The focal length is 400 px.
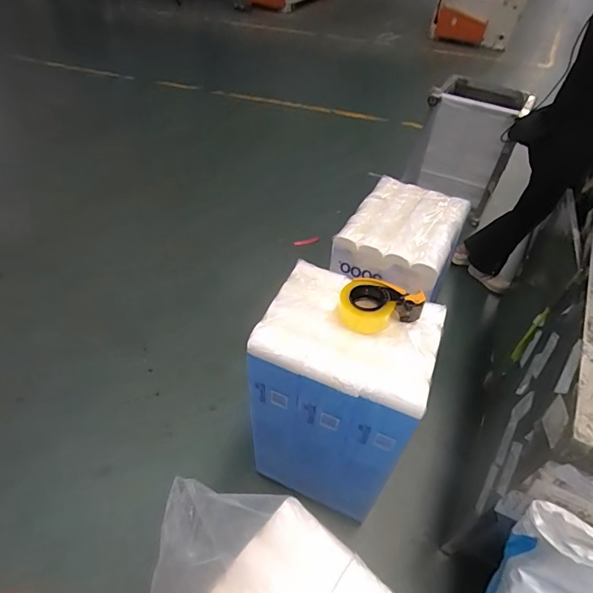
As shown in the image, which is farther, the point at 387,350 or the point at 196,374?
the point at 196,374

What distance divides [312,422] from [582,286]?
2.503ft

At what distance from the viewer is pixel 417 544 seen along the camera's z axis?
1.231m

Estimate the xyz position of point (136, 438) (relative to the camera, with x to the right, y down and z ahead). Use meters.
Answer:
(-0.600, 0.531, 1.506)

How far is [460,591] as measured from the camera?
112.4 cm

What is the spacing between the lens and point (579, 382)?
2.554 ft

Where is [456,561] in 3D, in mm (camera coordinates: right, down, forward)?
(462, 768, 1165)

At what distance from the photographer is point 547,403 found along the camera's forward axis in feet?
2.922

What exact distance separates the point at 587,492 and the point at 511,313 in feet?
4.106

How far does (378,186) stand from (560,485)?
91.6cm

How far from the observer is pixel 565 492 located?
789 mm

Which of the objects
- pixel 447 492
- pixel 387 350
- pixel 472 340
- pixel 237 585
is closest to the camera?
pixel 237 585

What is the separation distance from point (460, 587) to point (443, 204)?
1.101 m

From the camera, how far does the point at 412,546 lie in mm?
1233

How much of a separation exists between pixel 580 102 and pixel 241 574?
5.780ft

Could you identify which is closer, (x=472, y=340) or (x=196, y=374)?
(x=196, y=374)

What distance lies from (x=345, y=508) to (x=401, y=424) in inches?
22.32

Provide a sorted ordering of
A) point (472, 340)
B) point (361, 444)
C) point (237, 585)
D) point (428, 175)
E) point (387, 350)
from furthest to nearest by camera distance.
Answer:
point (428, 175) → point (472, 340) → point (361, 444) → point (387, 350) → point (237, 585)

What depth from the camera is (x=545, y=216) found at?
1.728 meters

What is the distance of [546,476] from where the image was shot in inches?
31.11

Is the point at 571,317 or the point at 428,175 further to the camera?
the point at 428,175

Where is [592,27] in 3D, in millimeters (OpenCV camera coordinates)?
(981, -894, 1337)

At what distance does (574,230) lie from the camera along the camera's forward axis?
1.268m
